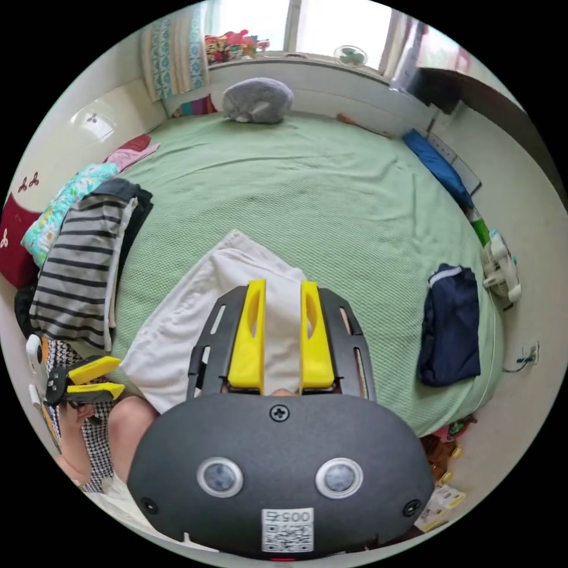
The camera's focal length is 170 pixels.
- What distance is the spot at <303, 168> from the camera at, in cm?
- 48.8 cm
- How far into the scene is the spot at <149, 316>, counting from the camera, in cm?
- 29.4 cm
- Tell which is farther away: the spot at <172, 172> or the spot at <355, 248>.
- the spot at <172, 172>
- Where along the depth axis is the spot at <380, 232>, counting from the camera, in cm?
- 37.8 cm
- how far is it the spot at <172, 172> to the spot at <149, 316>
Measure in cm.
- 56.6 cm
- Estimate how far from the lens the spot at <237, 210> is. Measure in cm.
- 39.1 cm
